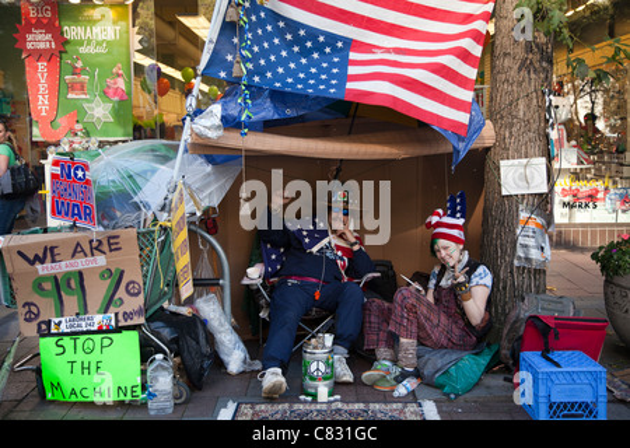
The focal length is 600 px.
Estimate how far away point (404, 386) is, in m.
4.242
